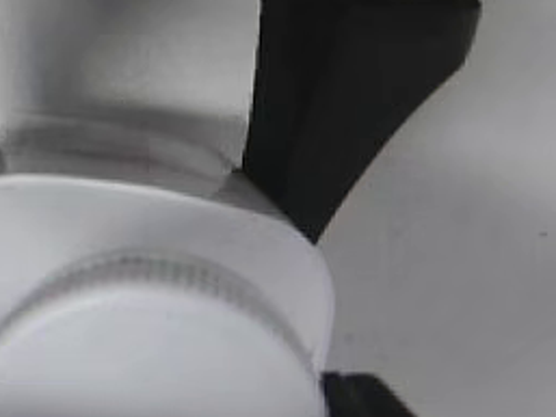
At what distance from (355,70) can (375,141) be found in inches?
0.58

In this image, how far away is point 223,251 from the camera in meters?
0.123

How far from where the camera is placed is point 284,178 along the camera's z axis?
17.6cm

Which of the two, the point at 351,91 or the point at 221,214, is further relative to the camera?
the point at 351,91

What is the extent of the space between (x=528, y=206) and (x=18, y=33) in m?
0.121

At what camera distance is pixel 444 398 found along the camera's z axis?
0.254 m

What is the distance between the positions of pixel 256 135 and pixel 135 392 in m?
0.092

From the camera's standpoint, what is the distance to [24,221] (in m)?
0.123

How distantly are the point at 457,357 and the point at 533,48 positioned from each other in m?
0.072

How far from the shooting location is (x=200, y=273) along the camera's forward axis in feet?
0.364

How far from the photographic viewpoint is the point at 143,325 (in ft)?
0.336

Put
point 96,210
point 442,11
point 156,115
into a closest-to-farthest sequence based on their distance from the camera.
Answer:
point 96,210 → point 442,11 → point 156,115

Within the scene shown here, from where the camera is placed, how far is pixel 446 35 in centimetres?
16.3

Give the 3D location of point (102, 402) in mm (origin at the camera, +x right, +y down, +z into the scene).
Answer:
(-17, 19, 103)

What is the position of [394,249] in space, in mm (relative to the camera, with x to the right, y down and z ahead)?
(26, 9, 247)

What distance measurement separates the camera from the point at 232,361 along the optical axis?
0.340ft

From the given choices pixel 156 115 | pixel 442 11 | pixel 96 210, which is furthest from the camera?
pixel 156 115

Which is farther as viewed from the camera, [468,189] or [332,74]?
[468,189]

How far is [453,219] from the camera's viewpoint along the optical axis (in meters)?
0.248

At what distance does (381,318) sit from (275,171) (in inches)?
3.14

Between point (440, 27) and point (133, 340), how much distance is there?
0.081 m

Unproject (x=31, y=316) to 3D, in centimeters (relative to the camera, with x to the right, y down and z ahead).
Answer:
(-2.4, 1.1, 10.3)
